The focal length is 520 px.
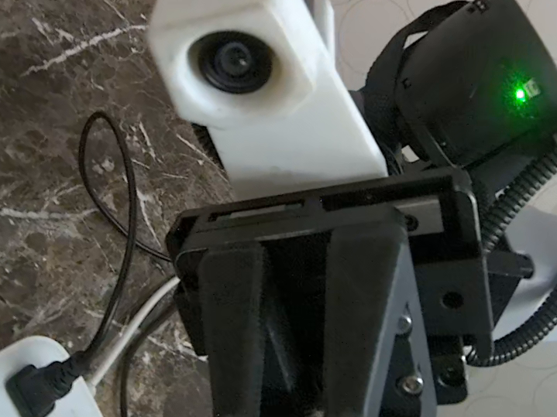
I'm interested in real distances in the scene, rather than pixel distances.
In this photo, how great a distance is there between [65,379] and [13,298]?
76 mm

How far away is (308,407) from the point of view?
167mm

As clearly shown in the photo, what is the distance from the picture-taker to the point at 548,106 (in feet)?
0.650

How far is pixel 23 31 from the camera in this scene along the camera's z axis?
0.443 m

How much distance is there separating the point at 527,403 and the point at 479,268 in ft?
2.307

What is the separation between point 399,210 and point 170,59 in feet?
0.255

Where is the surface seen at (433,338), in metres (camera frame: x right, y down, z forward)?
(0.050, 0.039, 0.174)

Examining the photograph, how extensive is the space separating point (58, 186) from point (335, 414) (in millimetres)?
366

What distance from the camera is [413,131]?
0.215 meters

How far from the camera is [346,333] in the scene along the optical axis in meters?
0.127

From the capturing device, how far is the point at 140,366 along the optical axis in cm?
41.0

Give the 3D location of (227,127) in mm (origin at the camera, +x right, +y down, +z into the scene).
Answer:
(-14, -22, 142)

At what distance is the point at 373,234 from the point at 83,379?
286 mm

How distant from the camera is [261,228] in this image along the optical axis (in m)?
0.160

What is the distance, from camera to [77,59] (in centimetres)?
48.8

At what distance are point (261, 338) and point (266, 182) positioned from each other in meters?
0.053

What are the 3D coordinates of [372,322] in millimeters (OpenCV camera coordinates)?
(22, 25, 127)

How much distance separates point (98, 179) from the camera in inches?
17.70
